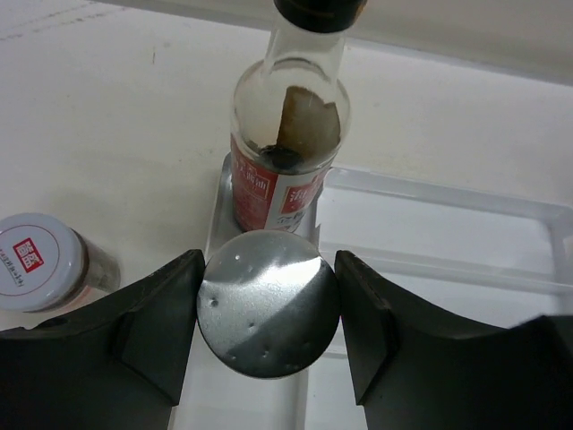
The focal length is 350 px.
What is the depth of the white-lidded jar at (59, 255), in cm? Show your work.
True size ≈ 5.8 cm
Endpoints: (59, 221), (59, 308)
Apparent size = 308 − 221 = 87 px
Depth = focal length × true size / apparent size = 350 × 5.8 / 87 = 23.3 cm
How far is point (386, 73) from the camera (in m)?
0.418
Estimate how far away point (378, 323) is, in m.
0.087
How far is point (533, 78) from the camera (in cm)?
44.6
